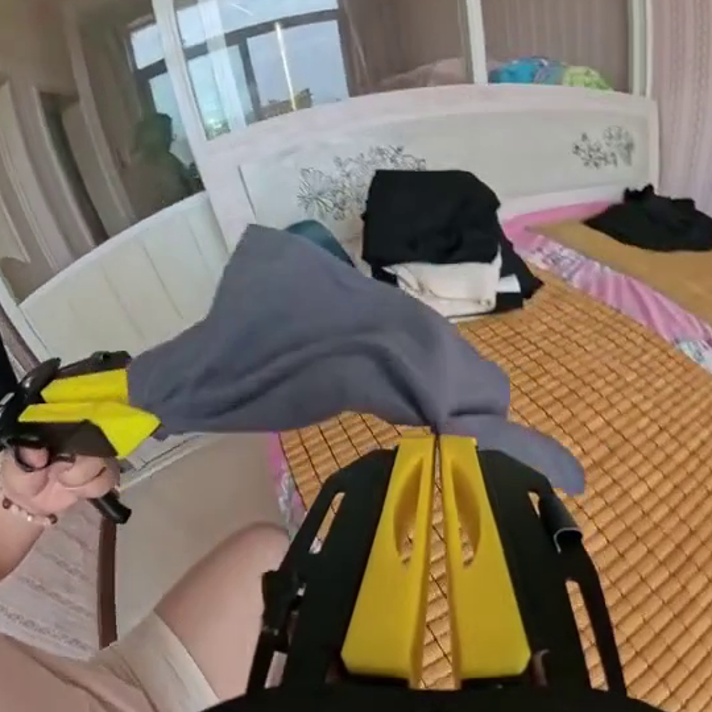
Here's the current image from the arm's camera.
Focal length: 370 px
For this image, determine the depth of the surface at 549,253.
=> About 106.1 centimetres
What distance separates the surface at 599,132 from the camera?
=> About 117.4 centimetres
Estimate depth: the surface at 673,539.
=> About 34.1 centimetres
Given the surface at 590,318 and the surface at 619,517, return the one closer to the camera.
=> The surface at 619,517
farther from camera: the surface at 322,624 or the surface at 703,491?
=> The surface at 703,491
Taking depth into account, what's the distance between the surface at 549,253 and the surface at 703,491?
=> About 87.4 centimetres
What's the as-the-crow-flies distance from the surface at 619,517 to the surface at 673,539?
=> About 9.2 centimetres
